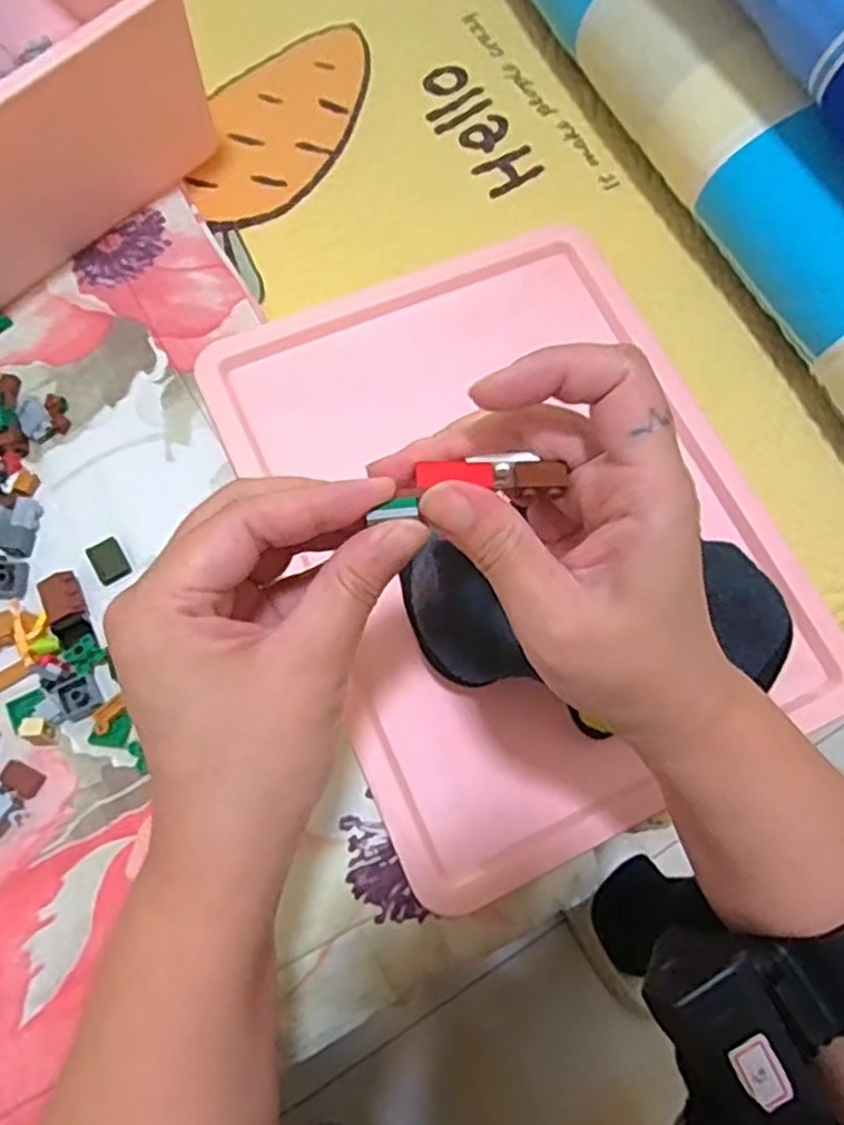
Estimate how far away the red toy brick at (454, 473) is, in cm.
23.6
